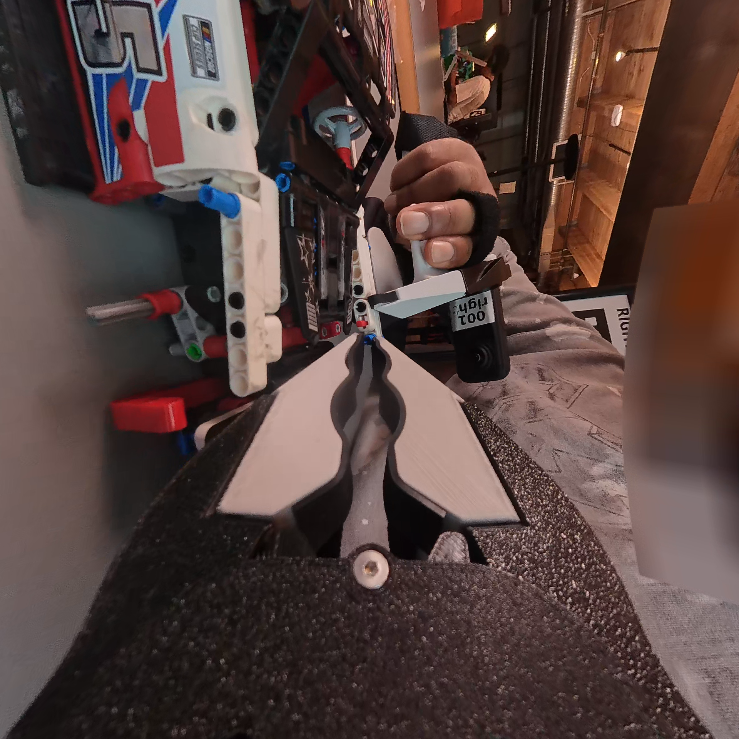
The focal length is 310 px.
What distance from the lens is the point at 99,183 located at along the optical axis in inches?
3.16

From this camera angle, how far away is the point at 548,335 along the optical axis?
1.162ft

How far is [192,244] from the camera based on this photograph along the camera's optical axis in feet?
0.330

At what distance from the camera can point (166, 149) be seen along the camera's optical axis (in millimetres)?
75

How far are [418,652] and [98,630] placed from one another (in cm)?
4.9

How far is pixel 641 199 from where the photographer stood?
3212mm

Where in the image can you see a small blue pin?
[368,338]

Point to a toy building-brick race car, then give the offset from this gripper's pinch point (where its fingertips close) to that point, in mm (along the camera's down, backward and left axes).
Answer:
(192, 120), offset (-45, 79, 42)

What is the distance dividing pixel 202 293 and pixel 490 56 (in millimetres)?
5910

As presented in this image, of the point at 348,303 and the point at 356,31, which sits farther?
the point at 348,303

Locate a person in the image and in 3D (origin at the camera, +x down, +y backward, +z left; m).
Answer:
(470,92), at (-2.820, -3.153, -1.024)

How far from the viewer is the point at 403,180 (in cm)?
20.7

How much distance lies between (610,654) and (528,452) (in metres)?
0.224

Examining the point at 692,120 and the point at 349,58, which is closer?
the point at 349,58

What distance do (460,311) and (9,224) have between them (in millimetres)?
269

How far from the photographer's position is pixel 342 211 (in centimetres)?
12.7

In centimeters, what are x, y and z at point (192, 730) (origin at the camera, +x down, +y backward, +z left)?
(4.3, -3.7, 2.1)

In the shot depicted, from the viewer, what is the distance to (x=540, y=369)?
32.1 centimetres

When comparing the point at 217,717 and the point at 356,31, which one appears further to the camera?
the point at 356,31

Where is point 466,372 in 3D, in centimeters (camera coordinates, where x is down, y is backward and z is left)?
(0.3, -28.2, -8.9)
